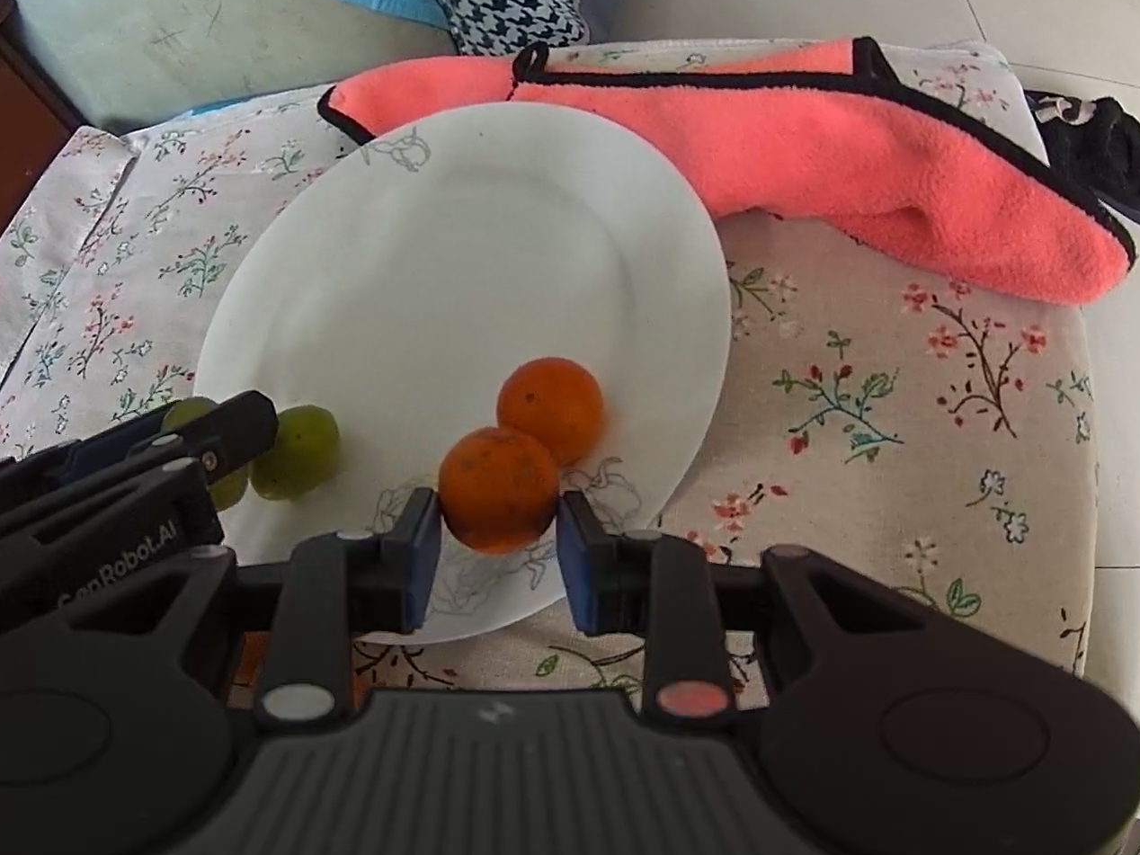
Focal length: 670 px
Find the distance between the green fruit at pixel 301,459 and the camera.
Approximately 20.7 cm.

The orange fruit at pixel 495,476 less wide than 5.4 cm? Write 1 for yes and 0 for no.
1

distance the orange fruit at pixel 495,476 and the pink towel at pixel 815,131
Approximately 14.4 cm.

